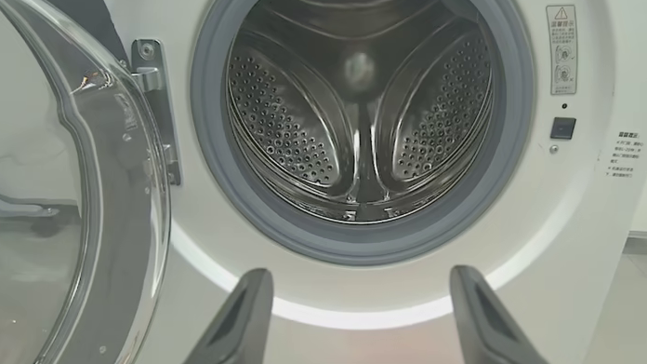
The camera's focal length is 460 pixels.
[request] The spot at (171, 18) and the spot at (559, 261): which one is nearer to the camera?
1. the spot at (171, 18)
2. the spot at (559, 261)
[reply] 1
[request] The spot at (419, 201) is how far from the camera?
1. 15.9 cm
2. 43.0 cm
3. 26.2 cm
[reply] 2
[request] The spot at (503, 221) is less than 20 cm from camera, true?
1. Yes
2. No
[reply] 2
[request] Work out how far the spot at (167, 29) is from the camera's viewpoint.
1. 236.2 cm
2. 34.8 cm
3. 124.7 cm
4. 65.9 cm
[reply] 2
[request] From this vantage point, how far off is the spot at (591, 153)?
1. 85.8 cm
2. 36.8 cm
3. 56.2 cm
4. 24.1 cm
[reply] 2
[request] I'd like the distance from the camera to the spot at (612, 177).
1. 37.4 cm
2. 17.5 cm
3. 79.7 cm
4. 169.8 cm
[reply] 1
